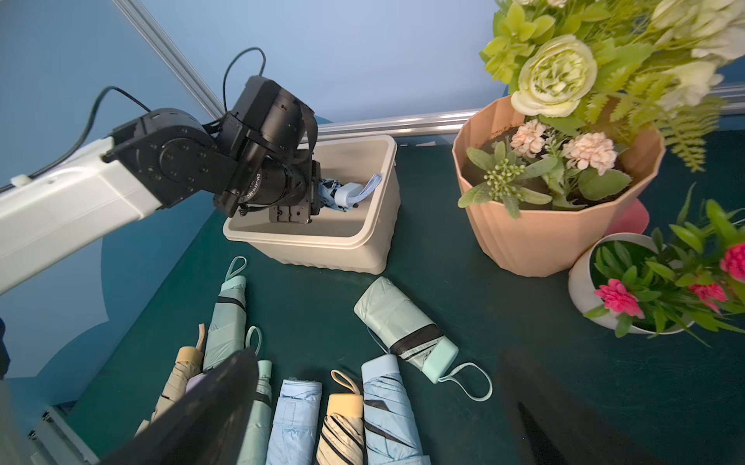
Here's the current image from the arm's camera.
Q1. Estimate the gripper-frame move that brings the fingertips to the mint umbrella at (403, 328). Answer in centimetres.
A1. right: 4.4 centimetres / down: 21.3 centimetres / forward: 21.4 centimetres

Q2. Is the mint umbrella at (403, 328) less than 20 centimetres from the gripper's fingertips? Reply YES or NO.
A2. NO

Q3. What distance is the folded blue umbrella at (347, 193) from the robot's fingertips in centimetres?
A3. 31.6 centimetres

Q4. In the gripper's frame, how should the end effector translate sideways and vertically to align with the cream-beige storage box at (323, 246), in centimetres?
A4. left: 7.5 centimetres / down: 11.5 centimetres

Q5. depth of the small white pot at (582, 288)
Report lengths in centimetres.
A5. 30.3 centimetres

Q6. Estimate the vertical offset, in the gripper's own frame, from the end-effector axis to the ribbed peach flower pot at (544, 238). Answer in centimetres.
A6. down: 5.3 centimetres

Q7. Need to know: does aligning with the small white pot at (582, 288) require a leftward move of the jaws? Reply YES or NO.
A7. NO

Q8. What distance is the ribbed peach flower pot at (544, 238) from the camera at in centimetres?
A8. 28.1 centimetres

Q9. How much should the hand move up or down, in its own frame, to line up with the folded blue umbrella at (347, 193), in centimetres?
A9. down: 5.4 centimetres

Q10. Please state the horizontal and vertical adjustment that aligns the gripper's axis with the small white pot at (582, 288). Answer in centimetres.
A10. right: 24.3 centimetres / down: 11.3 centimetres

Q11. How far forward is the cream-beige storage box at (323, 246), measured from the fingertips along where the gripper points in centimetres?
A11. 26.6 centimetres

